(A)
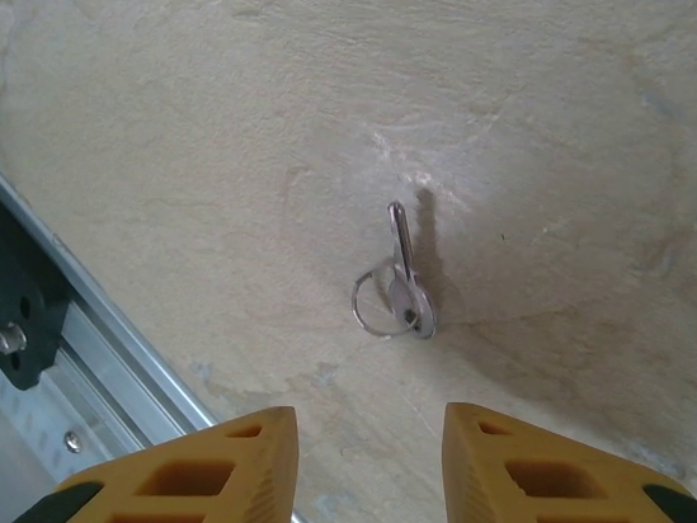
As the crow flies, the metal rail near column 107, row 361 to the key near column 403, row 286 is 13.4 centimeters.
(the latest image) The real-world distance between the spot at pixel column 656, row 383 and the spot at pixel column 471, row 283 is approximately 3.6 centimeters.
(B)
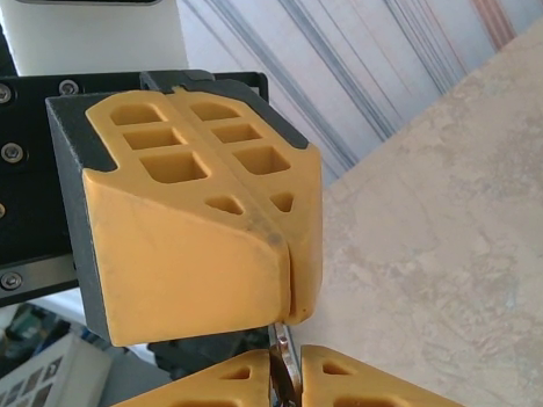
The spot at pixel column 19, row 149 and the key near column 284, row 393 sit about 9.2 centimeters from each other.
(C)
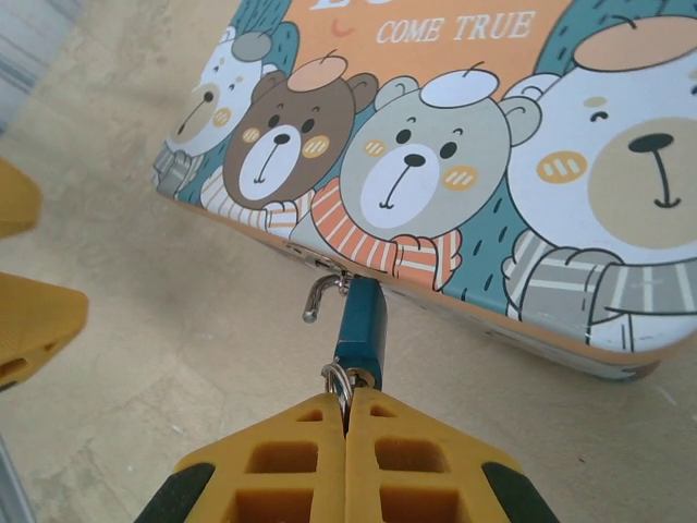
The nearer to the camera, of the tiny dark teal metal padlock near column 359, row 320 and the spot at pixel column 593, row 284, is the spot at pixel column 593, row 284.
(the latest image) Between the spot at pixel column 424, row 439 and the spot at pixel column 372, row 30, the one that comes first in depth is the spot at pixel column 424, row 439.
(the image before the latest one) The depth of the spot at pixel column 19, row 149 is 12.1 centimeters.
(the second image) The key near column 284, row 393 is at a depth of 8.5 centimeters.
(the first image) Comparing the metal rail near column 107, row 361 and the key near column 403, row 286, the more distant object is the metal rail.
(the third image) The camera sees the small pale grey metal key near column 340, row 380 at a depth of 9.1 centimeters.
